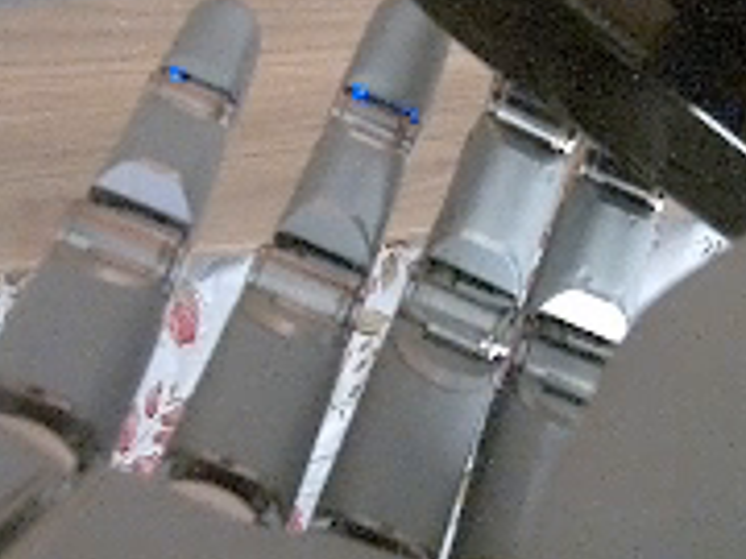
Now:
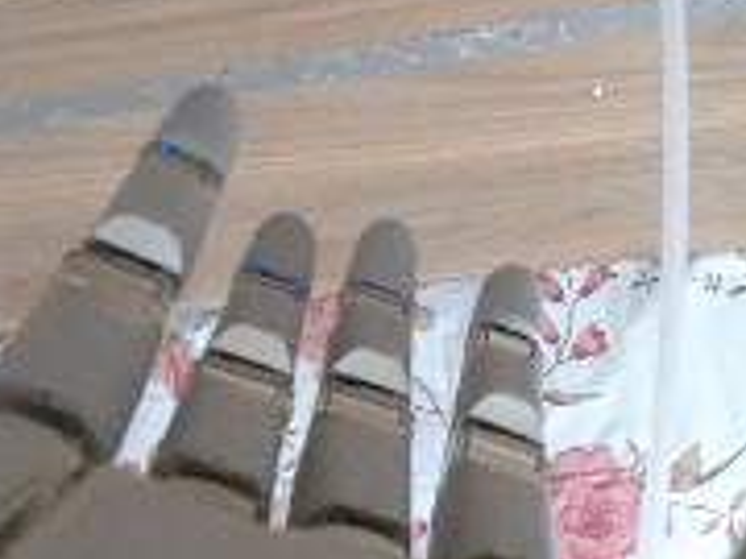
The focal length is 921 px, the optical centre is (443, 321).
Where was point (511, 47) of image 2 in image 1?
out of view
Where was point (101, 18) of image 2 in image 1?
out of view
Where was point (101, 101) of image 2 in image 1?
out of view
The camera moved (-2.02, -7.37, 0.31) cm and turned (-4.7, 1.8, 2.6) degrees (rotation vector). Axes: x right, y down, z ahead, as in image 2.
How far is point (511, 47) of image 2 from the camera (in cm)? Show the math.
Same point in image 1: out of view, so can't triangulate
Depth by eye: about 32.6 cm
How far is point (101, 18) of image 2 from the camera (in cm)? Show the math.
Same point in image 1: out of view, so can't triangulate
Depth by eye: about 29.2 cm
